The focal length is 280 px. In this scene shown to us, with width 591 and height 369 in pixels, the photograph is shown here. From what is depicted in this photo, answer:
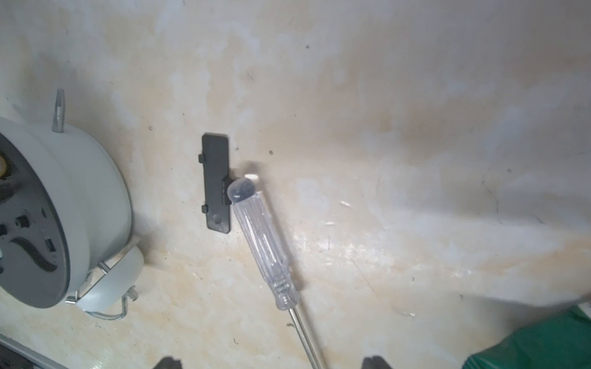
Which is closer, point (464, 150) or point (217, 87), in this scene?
point (464, 150)

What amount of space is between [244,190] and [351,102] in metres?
0.07

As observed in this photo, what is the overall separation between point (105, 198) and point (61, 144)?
3.9cm

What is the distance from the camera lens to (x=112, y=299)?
0.547 feet

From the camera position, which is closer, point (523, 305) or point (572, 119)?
point (572, 119)

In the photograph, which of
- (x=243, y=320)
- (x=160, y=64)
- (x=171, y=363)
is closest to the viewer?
(x=171, y=363)

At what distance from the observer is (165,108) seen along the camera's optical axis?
0.527 feet

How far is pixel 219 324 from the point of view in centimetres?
20.1

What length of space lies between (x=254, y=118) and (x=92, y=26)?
4.51 inches

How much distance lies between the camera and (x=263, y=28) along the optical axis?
0.429 ft

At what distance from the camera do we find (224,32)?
0.449ft

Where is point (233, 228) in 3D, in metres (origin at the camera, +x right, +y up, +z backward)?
(-0.039, -0.025, -0.169)

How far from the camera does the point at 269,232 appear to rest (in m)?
0.15

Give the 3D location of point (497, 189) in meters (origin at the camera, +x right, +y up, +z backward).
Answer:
(0.079, -0.002, -0.120)

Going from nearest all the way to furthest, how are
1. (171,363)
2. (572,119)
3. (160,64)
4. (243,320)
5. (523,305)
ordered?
(171,363)
(572,119)
(523,305)
(160,64)
(243,320)

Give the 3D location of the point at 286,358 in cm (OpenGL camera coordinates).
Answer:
(-0.7, -11.0, -18.7)

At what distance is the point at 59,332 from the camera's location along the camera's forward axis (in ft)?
0.99

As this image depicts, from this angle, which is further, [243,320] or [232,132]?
[243,320]

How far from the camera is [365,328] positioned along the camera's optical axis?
159 mm

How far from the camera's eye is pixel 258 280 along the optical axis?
6.90 inches

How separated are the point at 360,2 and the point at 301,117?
0.157 ft

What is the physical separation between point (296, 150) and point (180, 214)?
93 millimetres

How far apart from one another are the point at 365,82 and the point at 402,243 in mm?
71
